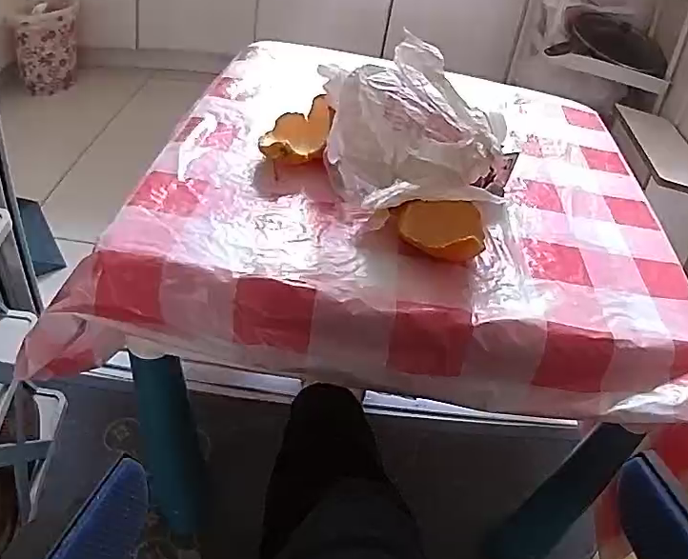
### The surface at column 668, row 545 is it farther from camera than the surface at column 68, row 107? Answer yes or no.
no

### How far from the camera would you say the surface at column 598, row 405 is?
Roughly 396 mm from the viewpoint.

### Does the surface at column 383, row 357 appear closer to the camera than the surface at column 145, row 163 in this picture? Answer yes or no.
yes

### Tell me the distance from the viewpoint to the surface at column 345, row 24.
Depth: 1554 mm.

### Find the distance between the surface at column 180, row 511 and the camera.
Approximately 632 mm.

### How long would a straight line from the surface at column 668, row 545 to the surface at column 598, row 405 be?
approx 342 mm

